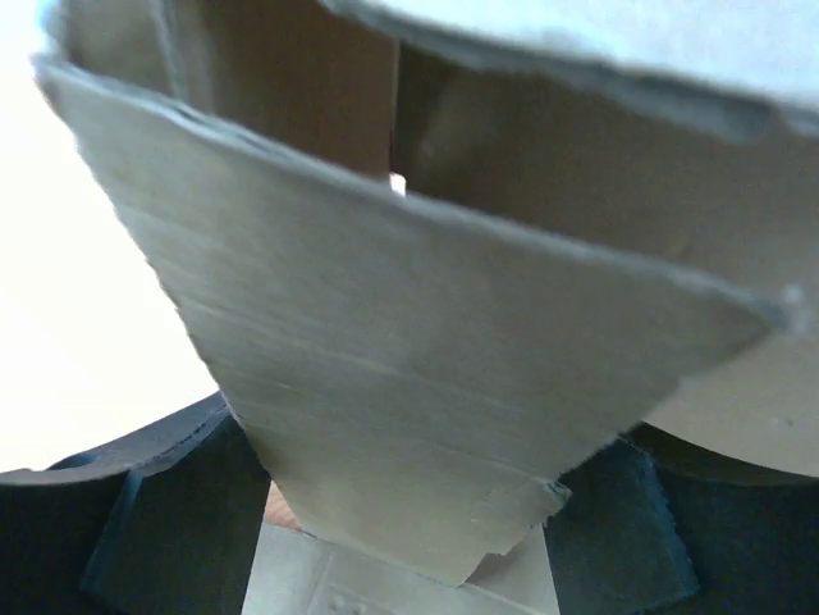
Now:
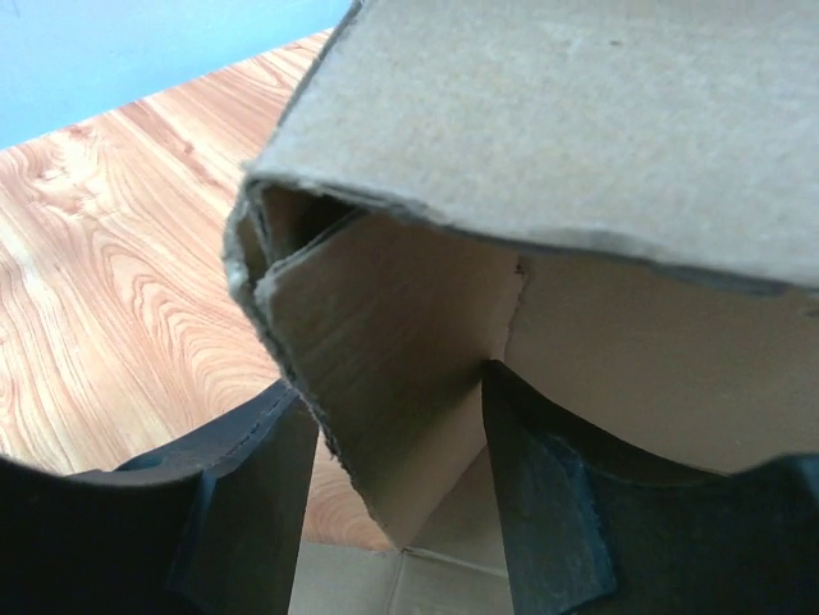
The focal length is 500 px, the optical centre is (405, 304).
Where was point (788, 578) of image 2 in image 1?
on the gripper
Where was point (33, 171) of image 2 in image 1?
out of view
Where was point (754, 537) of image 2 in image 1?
on the gripper
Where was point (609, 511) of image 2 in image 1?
on the gripper
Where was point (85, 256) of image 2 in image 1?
out of view
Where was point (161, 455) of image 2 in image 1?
on the gripper
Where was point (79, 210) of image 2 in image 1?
out of view
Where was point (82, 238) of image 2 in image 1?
out of view
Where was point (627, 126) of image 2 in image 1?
out of view
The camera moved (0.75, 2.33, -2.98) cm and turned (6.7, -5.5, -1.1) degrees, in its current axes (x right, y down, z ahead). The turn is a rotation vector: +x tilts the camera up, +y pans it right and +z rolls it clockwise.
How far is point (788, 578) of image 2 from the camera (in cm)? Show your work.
In image 1: it moves with the camera, so can't triangulate
Estimated depth ≈ 3.5 cm
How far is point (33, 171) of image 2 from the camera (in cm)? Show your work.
In image 1: out of view, so can't triangulate
Estimated depth ≈ 37.5 cm
